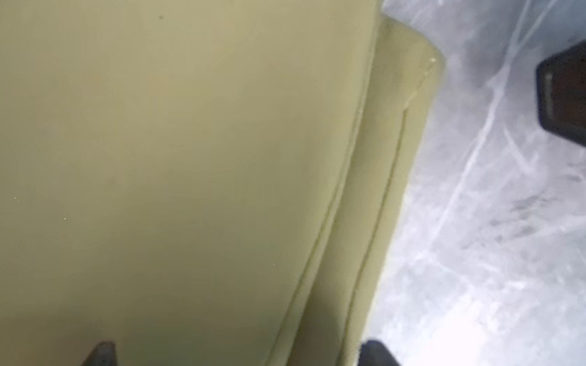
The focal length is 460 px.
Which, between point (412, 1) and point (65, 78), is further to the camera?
point (412, 1)

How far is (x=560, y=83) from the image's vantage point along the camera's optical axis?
110 millimetres

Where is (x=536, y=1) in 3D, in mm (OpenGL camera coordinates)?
(67, 48, -131)

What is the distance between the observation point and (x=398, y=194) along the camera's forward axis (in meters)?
0.123

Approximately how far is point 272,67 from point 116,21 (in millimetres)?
40

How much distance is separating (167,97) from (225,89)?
14 mm

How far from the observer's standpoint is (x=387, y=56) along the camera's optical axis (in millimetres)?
122

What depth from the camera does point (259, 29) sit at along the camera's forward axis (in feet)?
0.373

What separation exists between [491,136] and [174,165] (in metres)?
0.084

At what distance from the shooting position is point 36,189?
0.339 feet

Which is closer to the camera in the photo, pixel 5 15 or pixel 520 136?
pixel 5 15

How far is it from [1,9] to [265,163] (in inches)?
2.85

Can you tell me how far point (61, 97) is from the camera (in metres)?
0.103

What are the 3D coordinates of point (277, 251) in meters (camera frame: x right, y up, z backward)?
(-0.005, -0.015, -0.116)

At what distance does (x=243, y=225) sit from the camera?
11.4cm

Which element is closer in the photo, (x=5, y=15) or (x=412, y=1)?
(x=5, y=15)

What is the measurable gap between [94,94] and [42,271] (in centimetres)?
4.0

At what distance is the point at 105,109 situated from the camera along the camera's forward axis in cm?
10.6

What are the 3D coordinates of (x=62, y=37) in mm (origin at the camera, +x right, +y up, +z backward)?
(-56, 33, -103)

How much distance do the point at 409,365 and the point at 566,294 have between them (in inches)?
1.78

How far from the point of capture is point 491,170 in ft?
0.429
